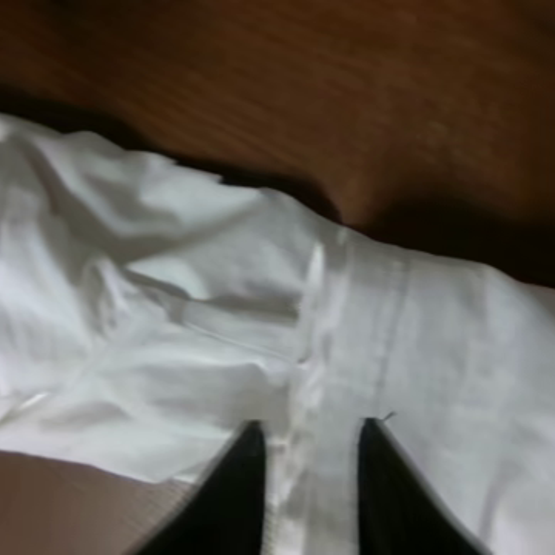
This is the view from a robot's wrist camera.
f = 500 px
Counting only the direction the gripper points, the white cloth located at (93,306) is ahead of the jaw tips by 10.2 cm.
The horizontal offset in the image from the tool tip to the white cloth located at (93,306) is 8.8 cm to the left.
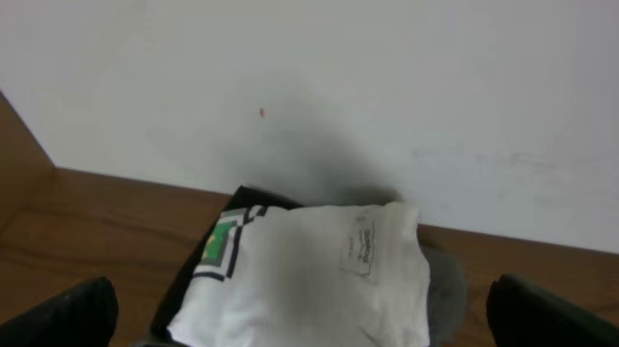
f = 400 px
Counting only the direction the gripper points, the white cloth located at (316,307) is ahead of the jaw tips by 18.1 cm.
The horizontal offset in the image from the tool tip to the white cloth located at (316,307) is 1.0 cm to the right.
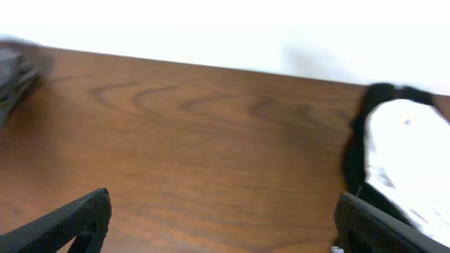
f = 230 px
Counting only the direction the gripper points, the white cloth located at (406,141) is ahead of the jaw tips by 26.5 cm.
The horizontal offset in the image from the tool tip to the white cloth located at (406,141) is 30.7 cm to the right.
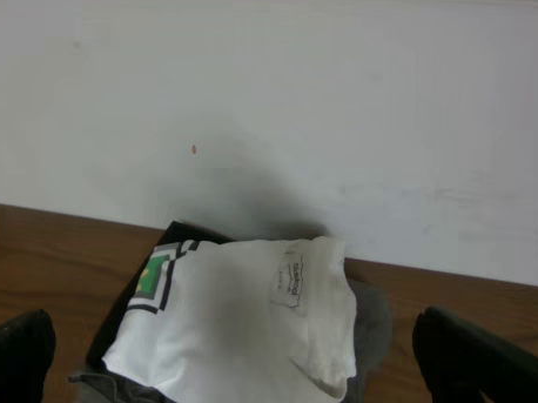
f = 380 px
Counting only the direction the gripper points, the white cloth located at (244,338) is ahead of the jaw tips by 18.1 cm.
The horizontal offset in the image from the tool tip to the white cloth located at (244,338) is 0.8 cm to the right.
